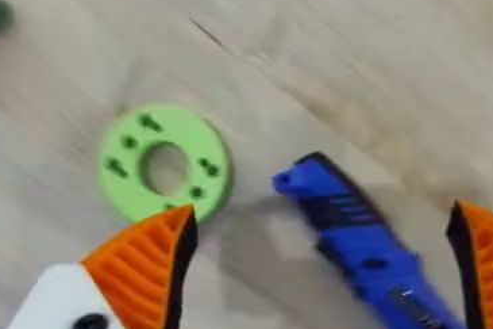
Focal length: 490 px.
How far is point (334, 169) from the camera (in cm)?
35.3
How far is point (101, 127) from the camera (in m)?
0.365
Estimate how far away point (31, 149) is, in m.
0.361
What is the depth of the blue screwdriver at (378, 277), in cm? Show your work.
Actual span ≈ 5.1 cm
Endpoints: (356, 297), (411, 250)
Apparent span = √((411 − 356)² + (297 − 250)²) = 72 px
Depth = focal length × actual span / apparent span = 490 × 5.1 / 72 = 34.7 cm
